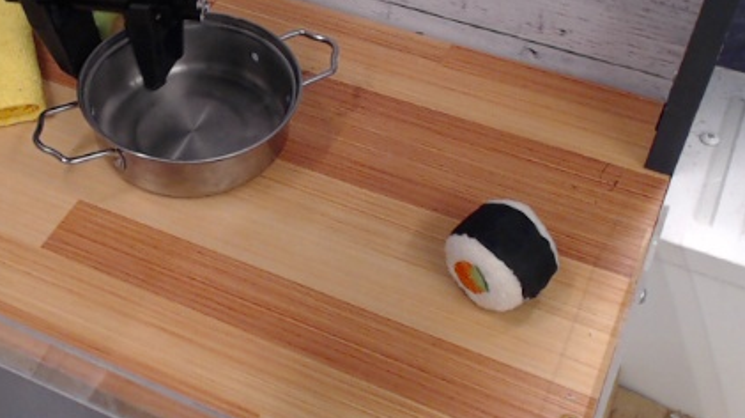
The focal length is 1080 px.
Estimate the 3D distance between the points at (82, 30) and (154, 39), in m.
0.058
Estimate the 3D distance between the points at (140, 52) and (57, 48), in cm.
4.6
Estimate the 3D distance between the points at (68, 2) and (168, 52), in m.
0.050
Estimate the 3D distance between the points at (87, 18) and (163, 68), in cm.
5.5
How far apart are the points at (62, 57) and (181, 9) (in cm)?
7.3
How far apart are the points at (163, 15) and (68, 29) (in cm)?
5.7
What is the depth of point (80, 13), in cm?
50.3
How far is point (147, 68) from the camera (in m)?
0.479
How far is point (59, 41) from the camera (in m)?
0.490
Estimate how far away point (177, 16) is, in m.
0.459
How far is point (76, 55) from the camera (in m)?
0.506
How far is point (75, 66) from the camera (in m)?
0.506
